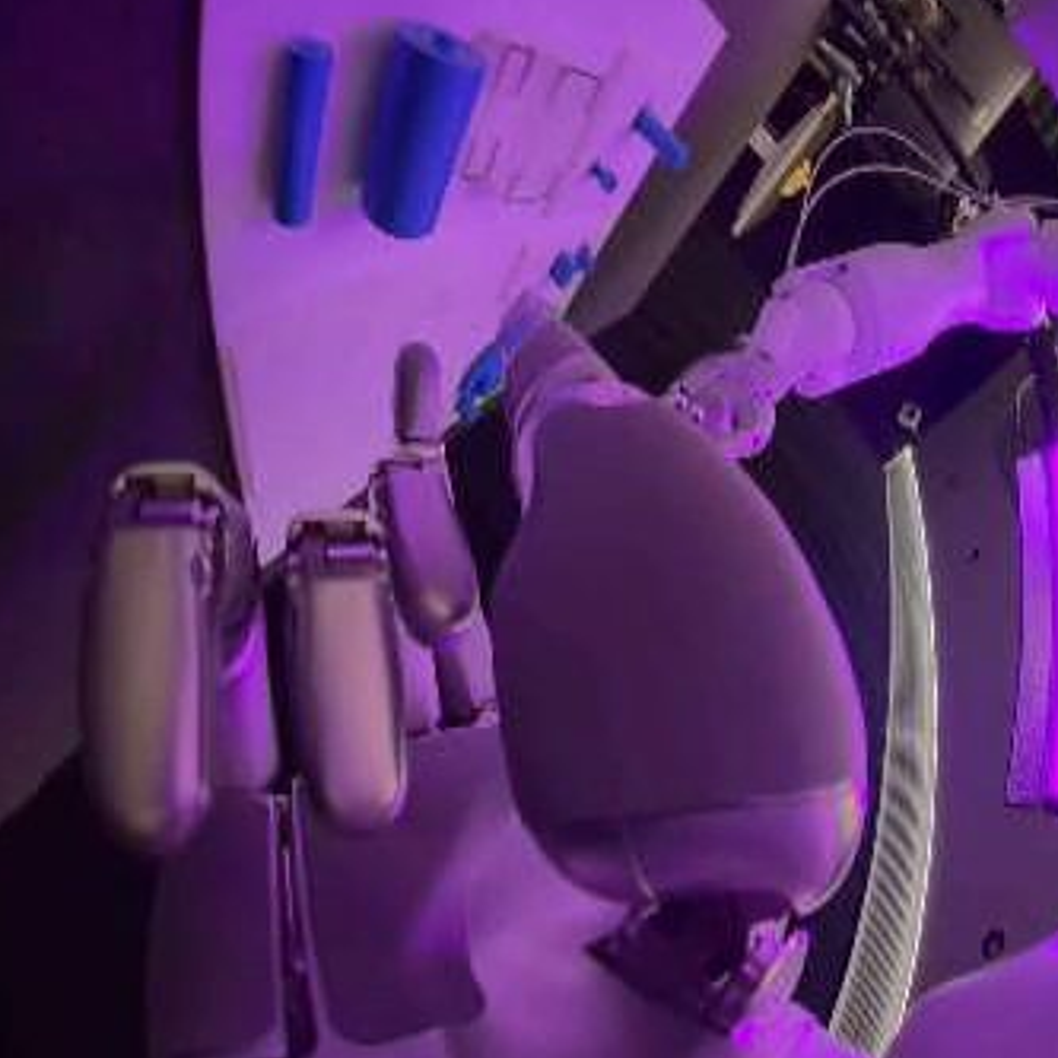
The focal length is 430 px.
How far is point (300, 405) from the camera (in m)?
0.223
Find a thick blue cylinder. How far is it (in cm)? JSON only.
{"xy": [427, 90], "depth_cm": 11.2}
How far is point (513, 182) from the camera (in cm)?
20.5
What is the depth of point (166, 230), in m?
0.104
